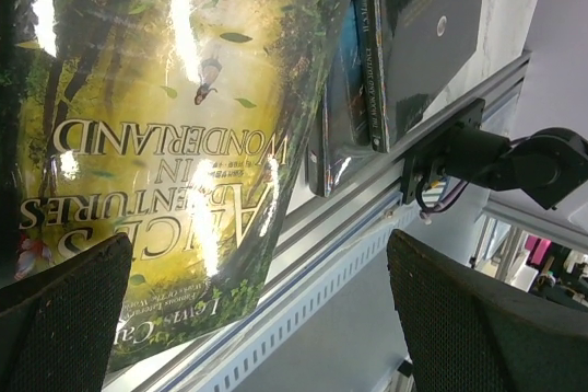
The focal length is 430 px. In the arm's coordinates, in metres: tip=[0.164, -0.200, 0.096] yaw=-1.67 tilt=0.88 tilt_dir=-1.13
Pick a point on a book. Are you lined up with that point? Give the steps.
Book: pixel (153, 55)
Where the gripper would land if lowered vertically: (186, 201)
Error right in the picture ≈ -0.011 m
Error up in the picture ≈ 0.059 m
Picture right, in the arm's axes = (cos(yaw), sin(yaw)) = (cos(-1.67), sin(-1.67)) = (-0.099, -0.995)
Picture up, in the arm's axes = (-sin(yaw), cos(yaw)) = (0.995, -0.099)
Move = error right × picture right + error up × picture up = -0.011 × (-0.099, -0.995) + 0.059 × (0.995, -0.099) = (0.060, 0.005) m
Goal = tip + move = (0.164, -0.200) + (0.060, 0.005) = (0.224, -0.195) m
Distance to move = √(0.060² + 0.005²) = 0.060 m
Lined up (within 0.02 m)? 0.060 ≥ 0.02, so no
